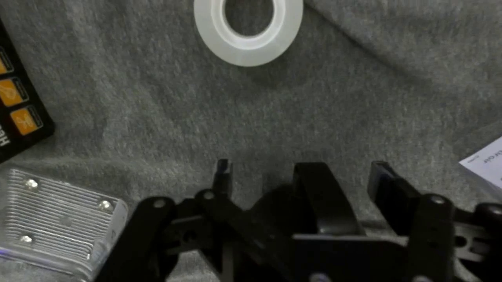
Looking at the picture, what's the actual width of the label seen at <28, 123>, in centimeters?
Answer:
1.4 centimeters
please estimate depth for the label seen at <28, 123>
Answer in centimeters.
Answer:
17.2 centimeters
